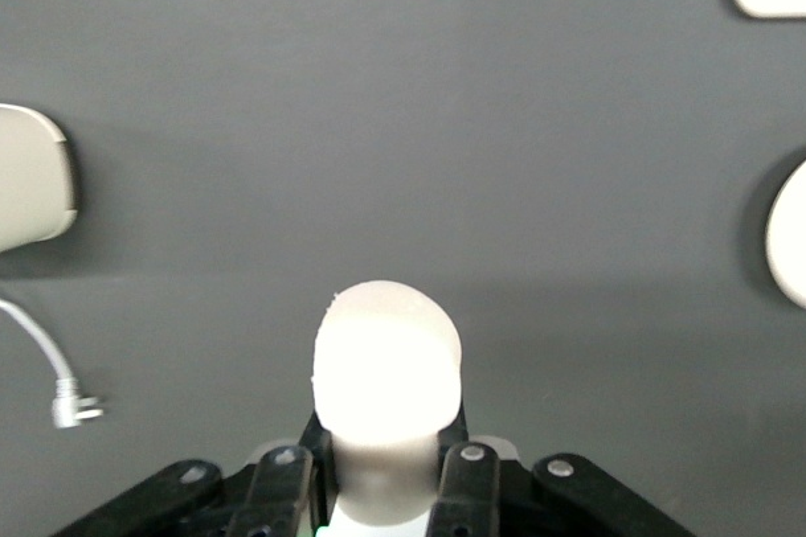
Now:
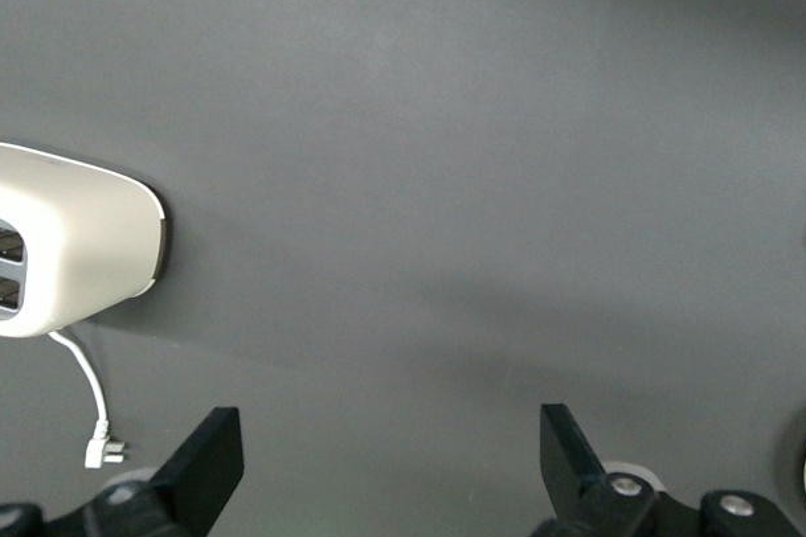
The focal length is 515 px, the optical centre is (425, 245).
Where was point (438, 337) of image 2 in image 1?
[382, 197]
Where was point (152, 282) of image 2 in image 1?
[70, 214]
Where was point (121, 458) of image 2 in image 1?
[98, 412]
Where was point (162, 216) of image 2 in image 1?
[57, 138]
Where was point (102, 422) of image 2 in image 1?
[66, 380]
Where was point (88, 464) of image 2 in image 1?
[58, 424]
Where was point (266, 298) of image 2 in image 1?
[196, 202]
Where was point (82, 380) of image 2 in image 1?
[27, 339]
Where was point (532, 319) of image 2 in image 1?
[471, 152]
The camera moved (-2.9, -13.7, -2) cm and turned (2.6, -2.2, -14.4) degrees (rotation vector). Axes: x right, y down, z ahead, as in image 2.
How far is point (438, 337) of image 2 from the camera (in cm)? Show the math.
Same point in image 1: (382, 197)
Lens distortion: small
With the camera's turn undone = (382, 197) rotated by (-2.6, 2.2, 14.4) degrees = (412, 214)
Parallax in y = 214 - 337 = -123 px
Pixels from centre = 214 - 245 = -31 px
Depth = (focal length * move down - pixels from centre * move ahead) / parallax = (515 * (-13.7) - (-31) * (-2)) / (-123) = (-7055.5 - 62) / (-123) = -7117.5 / (-123) = 57.9 cm
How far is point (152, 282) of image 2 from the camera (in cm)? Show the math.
Same point in image 1: (70, 214)
Lens distortion: small
With the camera's turn undone = (70, 214) rotated by (-2.6, 2.2, 14.4) degrees = (115, 155)
Parallax in y = 155 - 282 = -127 px
Pixels from centre = 155 - 245 = -90 px
Depth = (focal length * move down - pixels from centre * move ahead) / parallax = (515 * (-13.7) - (-90) * (-2)) / (-127) = (-7055.5 - 180) / (-127) = -7235.5 / (-127) = 57.0 cm
